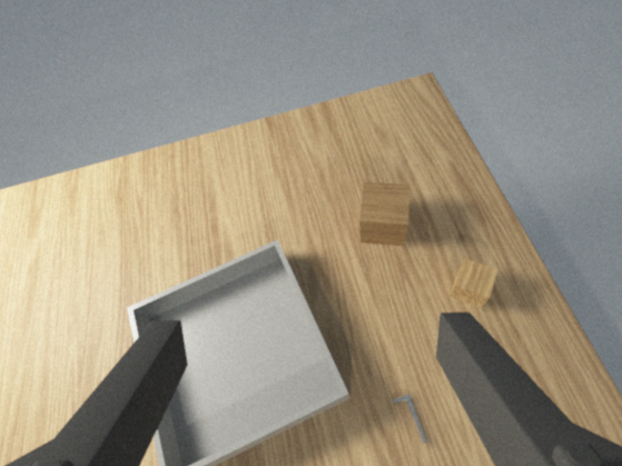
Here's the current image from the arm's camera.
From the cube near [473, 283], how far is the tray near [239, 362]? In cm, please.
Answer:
22.5
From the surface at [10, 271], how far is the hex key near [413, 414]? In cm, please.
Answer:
46.8
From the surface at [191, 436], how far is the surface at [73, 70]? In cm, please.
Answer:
207.8
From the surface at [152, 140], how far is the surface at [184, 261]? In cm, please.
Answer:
129.6
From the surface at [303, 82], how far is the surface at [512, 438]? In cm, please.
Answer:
165.2
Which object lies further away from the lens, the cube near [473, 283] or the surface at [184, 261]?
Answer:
surface at [184, 261]
